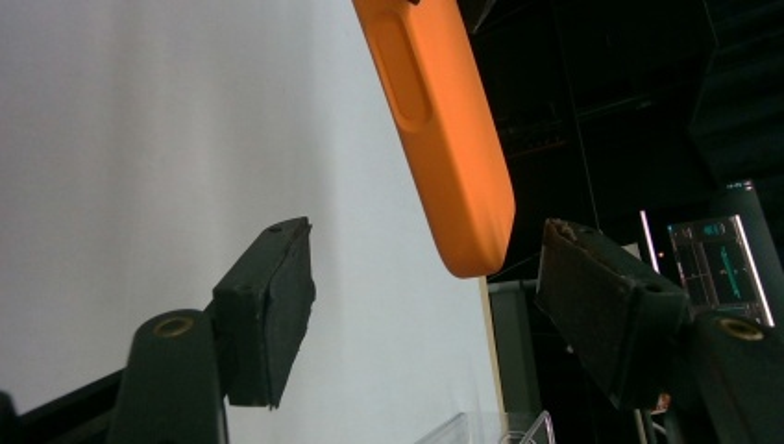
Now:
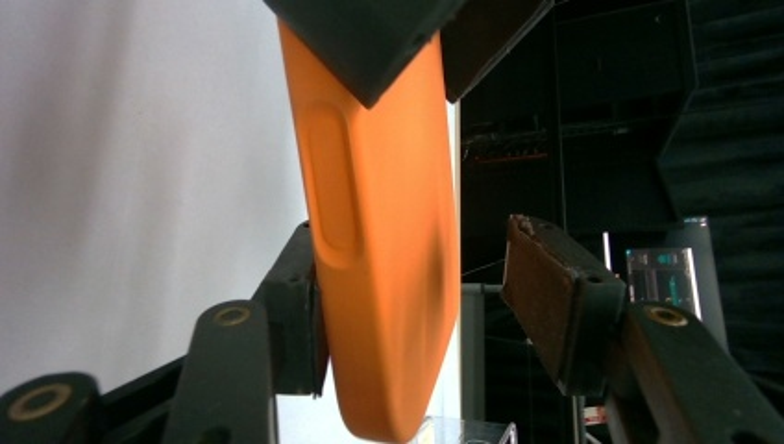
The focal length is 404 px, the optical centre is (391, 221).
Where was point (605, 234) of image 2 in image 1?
[642, 212]
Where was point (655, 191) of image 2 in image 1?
[689, 161]
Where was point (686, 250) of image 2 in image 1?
[734, 218]
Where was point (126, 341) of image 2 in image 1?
hidden
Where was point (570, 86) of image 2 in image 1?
[581, 68]
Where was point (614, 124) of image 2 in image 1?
[636, 99]
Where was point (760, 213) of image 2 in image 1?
out of view
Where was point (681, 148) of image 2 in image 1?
[712, 113]
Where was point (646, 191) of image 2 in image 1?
[679, 162]
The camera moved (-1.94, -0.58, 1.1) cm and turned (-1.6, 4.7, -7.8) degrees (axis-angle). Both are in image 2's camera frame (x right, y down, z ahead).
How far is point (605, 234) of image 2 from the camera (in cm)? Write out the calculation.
Match in image 1: (642, 212)
Lens distortion: small
Corrected for the turn = (642, 212) rotated by (1.6, -4.7, 7.8) degrees = (598, 232)
Parallax in x = 598 - 605 = -7 px, too small to triangulate
Estimated depth: about 152.7 cm
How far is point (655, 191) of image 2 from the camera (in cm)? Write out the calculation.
Match in image 1: (689, 161)
Lens distortion: small
Corrected for the turn = (689, 161) rotated by (1.6, -4.7, 7.8) degrees = (647, 190)
Parallax in x = 647 - 655 = -8 px, too small to triangulate
Estimated depth: about 157.8 cm
